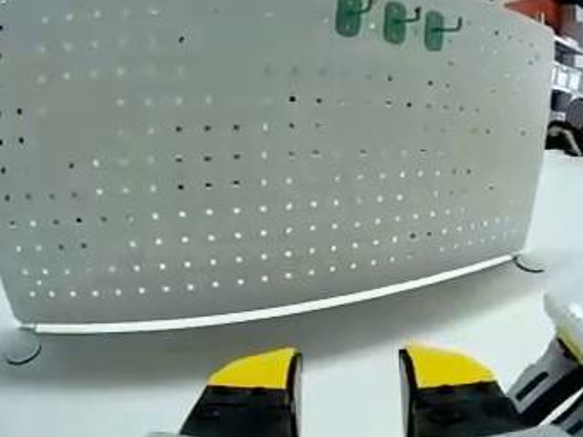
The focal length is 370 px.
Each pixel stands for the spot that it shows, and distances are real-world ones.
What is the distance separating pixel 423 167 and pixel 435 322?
0.584 feet

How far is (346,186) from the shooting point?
367 mm

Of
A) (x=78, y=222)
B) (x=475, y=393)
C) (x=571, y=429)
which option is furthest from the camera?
(x=78, y=222)

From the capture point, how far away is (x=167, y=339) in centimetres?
35.1

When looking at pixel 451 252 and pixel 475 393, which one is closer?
pixel 475 393

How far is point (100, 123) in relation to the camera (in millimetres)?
278

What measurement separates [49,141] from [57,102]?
0.036 meters

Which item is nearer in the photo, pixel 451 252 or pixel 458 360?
pixel 458 360

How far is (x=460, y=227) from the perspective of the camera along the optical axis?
1.446ft

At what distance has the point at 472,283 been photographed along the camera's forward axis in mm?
452

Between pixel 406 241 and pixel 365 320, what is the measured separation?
10.7 centimetres

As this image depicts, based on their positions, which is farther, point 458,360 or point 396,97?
point 396,97

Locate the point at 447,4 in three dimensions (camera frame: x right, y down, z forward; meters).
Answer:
(0.166, -0.234, 0.322)

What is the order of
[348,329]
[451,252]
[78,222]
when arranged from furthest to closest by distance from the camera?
[451,252]
[348,329]
[78,222]

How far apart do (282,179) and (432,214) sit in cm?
19.5

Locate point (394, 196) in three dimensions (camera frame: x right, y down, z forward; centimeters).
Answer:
(11.3, -2.3, 39.0)

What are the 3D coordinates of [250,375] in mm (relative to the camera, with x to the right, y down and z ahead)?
(-14, 47, 103)

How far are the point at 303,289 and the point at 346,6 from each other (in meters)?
0.297

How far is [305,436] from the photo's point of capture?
24.7cm

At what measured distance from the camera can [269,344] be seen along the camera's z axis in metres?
0.353

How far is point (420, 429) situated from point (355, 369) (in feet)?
0.893

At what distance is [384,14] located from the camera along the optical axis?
0.310 m

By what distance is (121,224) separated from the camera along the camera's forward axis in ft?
1.034
